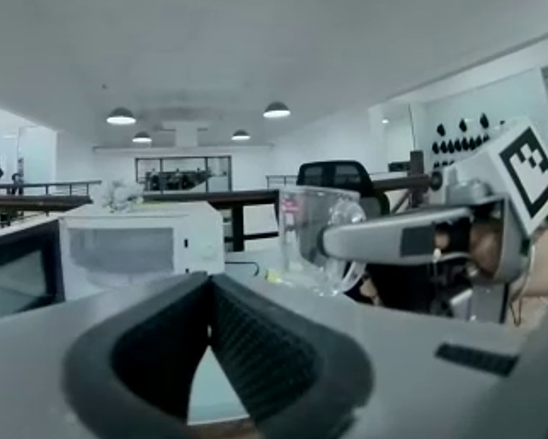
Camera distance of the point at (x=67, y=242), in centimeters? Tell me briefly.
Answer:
The point at (x=67, y=242) has a depth from the camera of 53.7 cm.
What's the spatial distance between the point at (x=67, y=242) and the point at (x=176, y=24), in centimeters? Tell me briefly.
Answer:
As the crow flies, the point at (x=67, y=242) to the point at (x=176, y=24) is 411.2 cm.
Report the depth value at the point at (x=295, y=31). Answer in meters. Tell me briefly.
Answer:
From where the picture was taken, the point at (x=295, y=31) is about 3.731 m away.
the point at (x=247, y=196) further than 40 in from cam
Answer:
yes
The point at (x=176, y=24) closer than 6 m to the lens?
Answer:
yes
